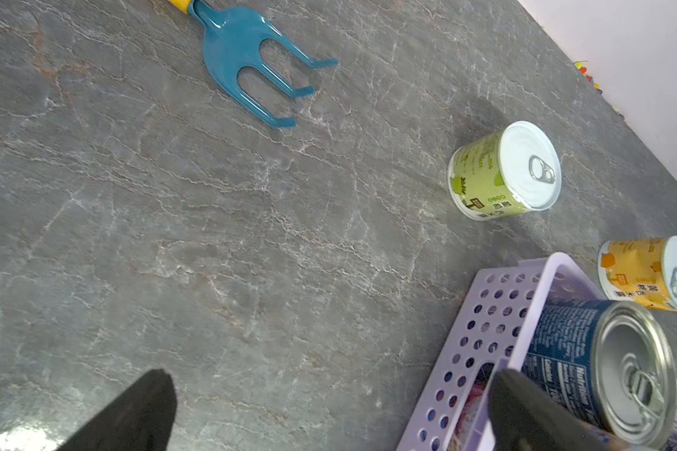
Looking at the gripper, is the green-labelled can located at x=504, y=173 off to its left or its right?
To reach the green-labelled can located at x=504, y=173, the hand has to go right.

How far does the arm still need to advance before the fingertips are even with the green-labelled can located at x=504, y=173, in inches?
The remaining forward travel before the fingers are even with the green-labelled can located at x=504, y=173 is 7.6 inches.

